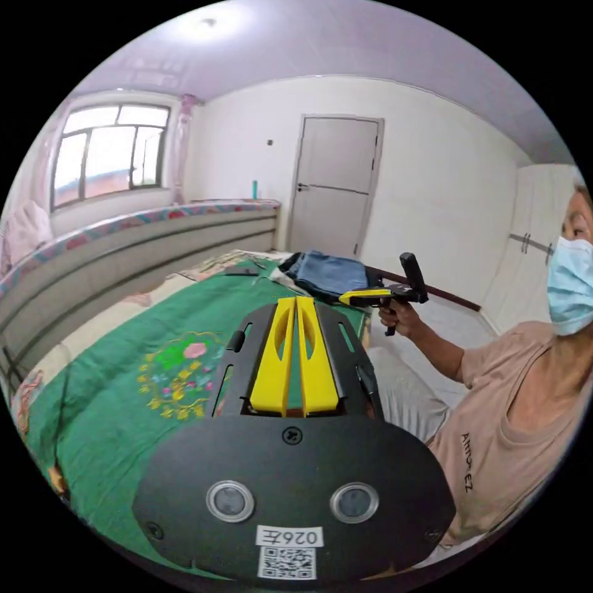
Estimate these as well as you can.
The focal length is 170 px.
1. i need the depth for point (270, 149)
(A) 2.49 m (B) 3.49 m
(A)
2. What's the range from the camera to point (289, 178)?
(A) 2.64 m (B) 5.40 m
(A)
3. At what distance from the camera does point (320, 194) appear?
(A) 1.50 m (B) 2.62 m
(B)
4. how far is it point (351, 193) to point (270, 149)
(A) 0.22 m (B) 0.85 m (C) 0.43 m (D) 1.67 m
(D)
5. What is the distance between point (289, 178) and point (354, 183), measured point to point?
(A) 1.10 m (B) 0.66 m
(A)
6. How far into the scene is point (278, 146), counting from the camera?
(A) 2.42 m (B) 1.24 m
(A)
7. camera to point (354, 183) distance pls
(A) 2.34 m (B) 1.16 m
(A)
8. Quick one: depth of point (351, 193)?
(A) 2.44 m (B) 5.35 m
(A)
